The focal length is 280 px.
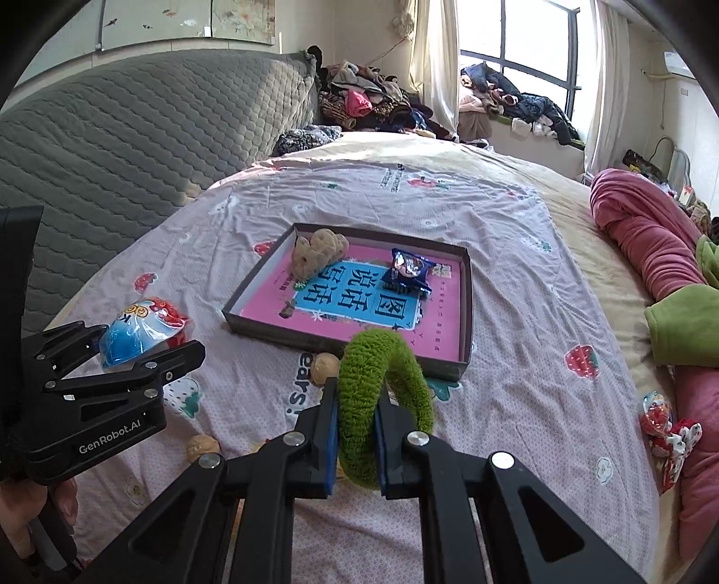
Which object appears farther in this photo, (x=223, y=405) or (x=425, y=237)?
(x=425, y=237)

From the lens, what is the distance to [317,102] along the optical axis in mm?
1346

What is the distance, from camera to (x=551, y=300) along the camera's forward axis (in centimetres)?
36.7

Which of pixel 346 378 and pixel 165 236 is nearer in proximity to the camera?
pixel 346 378

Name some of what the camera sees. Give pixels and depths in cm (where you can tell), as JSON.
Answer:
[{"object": "shallow dark tray", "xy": [467, 306], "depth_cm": 34.1}, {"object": "green knitted ring", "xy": [382, 354]}, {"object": "egg", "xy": [139, 332], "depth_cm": 12.1}, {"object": "pink quilt", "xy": [637, 234]}]

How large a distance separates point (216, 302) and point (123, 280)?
0.848ft

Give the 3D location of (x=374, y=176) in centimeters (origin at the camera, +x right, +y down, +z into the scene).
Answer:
(4.7, -38.7, 71.0)

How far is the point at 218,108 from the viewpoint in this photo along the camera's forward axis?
707 mm

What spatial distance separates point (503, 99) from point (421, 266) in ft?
8.98

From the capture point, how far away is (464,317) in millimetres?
337

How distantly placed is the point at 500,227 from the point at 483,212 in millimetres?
66

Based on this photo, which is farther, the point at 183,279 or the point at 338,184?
the point at 338,184

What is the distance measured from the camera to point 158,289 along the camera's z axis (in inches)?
15.22

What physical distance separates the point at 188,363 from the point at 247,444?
0.13 metres

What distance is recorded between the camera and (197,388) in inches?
10.66

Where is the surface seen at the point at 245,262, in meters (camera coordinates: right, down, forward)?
(-0.194, -0.089, 0.445)

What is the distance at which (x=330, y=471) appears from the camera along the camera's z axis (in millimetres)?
66

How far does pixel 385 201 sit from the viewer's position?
1.901ft
